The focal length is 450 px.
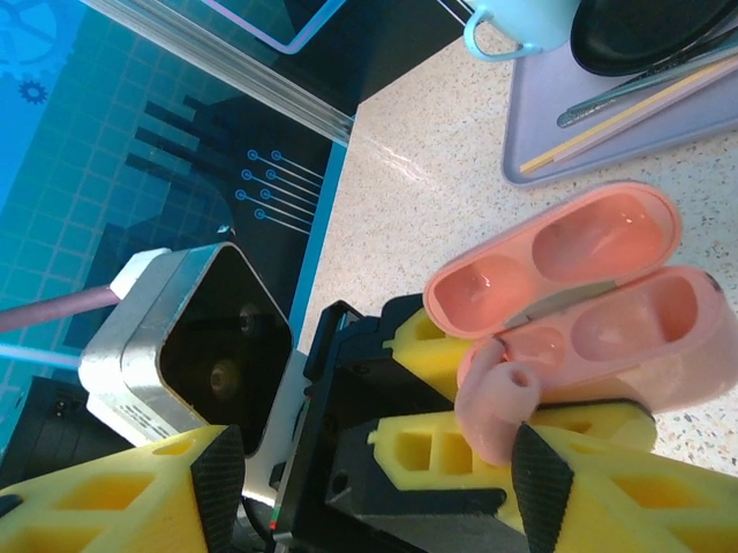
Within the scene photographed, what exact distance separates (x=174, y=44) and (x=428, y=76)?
0.39m

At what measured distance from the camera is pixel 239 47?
71.6 cm

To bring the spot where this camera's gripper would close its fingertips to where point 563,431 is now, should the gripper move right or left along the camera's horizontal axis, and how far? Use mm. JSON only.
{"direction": "right", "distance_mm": 35}

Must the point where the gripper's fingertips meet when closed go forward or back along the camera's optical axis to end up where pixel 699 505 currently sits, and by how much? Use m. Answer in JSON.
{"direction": "back", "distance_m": 0.032}

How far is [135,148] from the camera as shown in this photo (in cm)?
65.5

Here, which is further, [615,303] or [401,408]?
[401,408]

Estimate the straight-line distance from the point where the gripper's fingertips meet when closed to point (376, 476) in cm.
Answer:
2.3

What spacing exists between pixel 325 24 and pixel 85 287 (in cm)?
49.3

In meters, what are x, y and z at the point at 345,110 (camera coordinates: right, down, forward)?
(-0.046, -0.312, 0.820)

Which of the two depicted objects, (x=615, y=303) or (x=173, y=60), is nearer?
(x=615, y=303)

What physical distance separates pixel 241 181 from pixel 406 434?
2.292 feet

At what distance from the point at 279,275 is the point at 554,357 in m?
0.70

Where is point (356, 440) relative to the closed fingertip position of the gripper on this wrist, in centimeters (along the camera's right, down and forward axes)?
(-0.5, 0.9, 3.0)

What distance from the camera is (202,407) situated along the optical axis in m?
0.10

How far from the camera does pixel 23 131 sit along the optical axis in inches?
22.86

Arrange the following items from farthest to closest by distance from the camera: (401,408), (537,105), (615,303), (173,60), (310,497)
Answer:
(173,60) > (537,105) > (401,408) > (310,497) > (615,303)

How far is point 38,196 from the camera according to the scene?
0.58m

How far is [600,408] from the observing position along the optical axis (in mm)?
96

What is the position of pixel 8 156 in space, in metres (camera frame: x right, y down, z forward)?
(-0.462, -0.160, 0.570)

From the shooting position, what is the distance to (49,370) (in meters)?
0.57

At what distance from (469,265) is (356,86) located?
718 mm

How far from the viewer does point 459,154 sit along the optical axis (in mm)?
519

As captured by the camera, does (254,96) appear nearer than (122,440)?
No

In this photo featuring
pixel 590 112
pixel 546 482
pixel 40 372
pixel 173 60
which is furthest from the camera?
pixel 173 60

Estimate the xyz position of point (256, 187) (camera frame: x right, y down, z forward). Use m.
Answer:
(-0.192, -0.158, 0.759)

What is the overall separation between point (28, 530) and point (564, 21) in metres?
0.50

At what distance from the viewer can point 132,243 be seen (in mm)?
644
